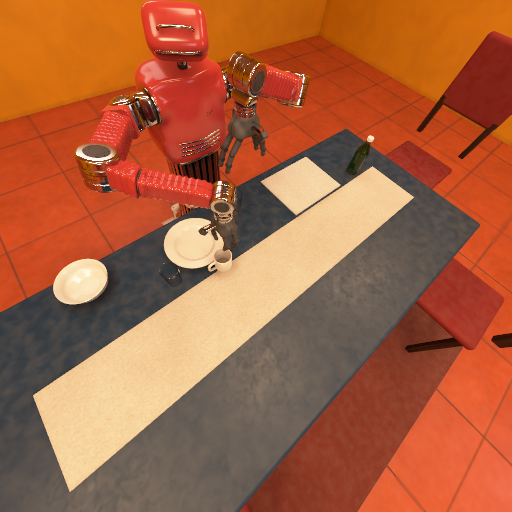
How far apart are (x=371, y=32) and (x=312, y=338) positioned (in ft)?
15.69

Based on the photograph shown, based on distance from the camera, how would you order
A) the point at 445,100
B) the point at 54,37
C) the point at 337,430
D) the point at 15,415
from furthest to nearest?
the point at 54,37, the point at 445,100, the point at 337,430, the point at 15,415

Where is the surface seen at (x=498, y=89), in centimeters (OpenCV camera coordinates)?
(152.7, -104.8, 143.7)

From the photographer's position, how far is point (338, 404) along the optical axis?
1.44 meters

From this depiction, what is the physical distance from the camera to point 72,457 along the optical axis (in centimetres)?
66.3

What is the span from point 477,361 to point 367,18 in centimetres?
467.0

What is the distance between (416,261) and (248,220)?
837 millimetres

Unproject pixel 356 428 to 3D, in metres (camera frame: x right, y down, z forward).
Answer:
(0.610, 1.047, 1.386)

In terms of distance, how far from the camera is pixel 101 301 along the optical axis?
877 mm

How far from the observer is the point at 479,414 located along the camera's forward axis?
4.912 feet

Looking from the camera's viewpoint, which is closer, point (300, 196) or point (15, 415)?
point (15, 415)

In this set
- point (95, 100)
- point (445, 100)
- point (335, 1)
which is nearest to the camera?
point (445, 100)

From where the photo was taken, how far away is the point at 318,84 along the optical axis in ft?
10.70

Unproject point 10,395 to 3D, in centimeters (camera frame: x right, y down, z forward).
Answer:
(-77.4, 44.0, 71.9)

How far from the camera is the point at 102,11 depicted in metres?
2.22

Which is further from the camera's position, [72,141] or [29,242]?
[72,141]

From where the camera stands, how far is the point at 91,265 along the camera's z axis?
2.980 ft

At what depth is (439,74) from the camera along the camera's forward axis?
3150 millimetres

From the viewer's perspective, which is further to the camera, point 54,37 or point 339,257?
point 54,37

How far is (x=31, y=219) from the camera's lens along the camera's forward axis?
72.51 inches

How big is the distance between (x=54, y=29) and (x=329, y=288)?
3.31m

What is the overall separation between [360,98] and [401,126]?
0.71 m

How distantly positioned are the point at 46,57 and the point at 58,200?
4.910 feet
